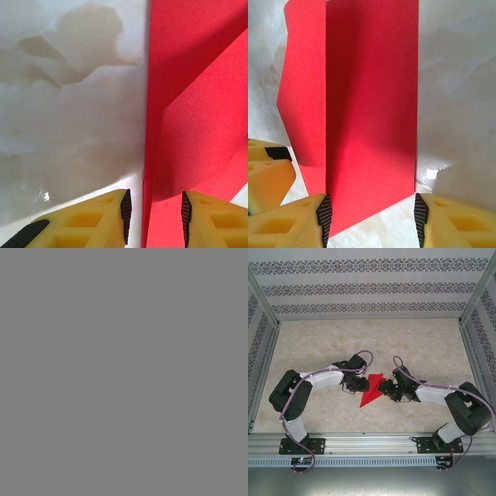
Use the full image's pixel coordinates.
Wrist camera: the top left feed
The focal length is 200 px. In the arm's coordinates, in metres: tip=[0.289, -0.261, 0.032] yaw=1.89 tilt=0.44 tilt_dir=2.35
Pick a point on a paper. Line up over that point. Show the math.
Paper: at (210, 129)
Going straight down, the gripper lands at: (145, 184)
Error right in the image ≈ 0.030 m
Error up in the image ≈ 0.030 m
Image right, in the arm's axes = (cos(yaw), sin(yaw)) = (cos(1.89), sin(1.89)) = (-0.314, 0.949)
Image up, in the arm's axes = (-sin(yaw), cos(yaw)) = (-0.949, -0.314)
Move = error right · image right + error up · image up = 0.030 · (-0.314, 0.949) + 0.030 · (-0.949, -0.314) = (-0.038, 0.019) m
New position = tip + move = (0.289, -0.261) + (-0.038, 0.019) = (0.251, -0.242) m
Distance to move = √((-0.038)² + 0.019²) = 0.042 m
Lined up already (within 0.02 m)? 0.042 ≥ 0.02, so no
